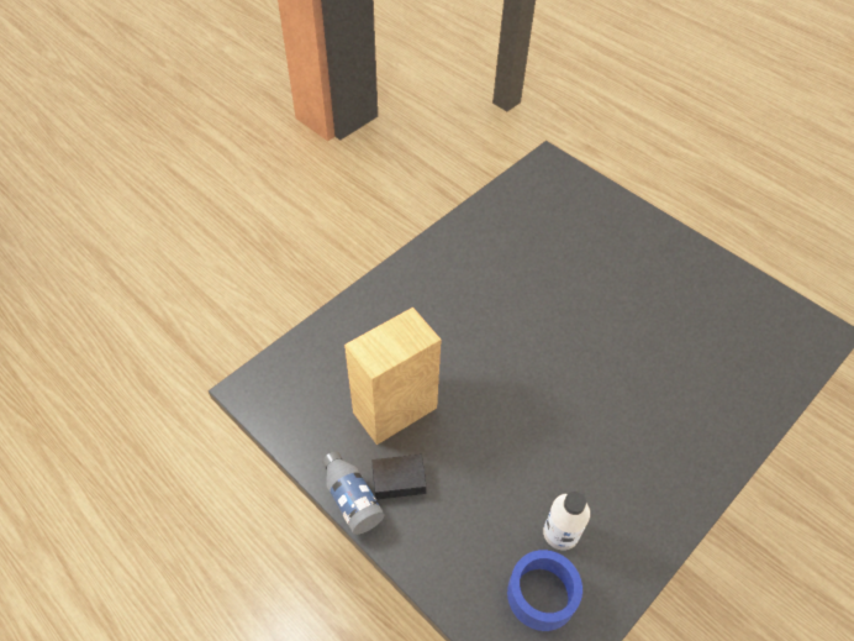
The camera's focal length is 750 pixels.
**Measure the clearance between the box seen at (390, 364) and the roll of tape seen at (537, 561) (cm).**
28.8

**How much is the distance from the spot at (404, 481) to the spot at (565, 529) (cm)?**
25.3

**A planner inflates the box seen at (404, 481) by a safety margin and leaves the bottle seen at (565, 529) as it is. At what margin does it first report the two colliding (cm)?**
18.7

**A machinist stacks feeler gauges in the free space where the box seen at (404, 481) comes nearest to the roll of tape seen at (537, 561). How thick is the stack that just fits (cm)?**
17.7

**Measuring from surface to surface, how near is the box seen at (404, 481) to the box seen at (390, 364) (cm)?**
3.9

